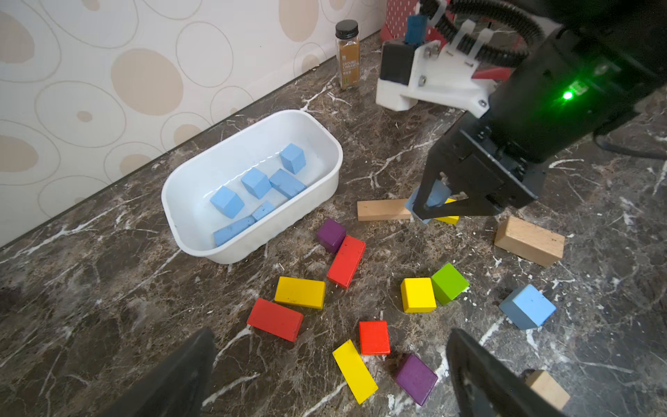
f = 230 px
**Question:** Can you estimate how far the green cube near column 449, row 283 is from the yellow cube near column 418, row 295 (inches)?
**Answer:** Roughly 1.5 in.

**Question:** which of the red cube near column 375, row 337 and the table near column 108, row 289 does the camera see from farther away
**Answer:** The table, by depth.

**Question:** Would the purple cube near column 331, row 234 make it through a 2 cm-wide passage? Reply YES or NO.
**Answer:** NO

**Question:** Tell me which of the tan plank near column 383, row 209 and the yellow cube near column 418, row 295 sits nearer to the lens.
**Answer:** Looks like the yellow cube.

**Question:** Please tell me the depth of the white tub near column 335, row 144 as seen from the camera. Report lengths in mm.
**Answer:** 337 mm or so.

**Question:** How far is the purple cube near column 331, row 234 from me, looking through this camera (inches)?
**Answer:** 12.2 in or so.

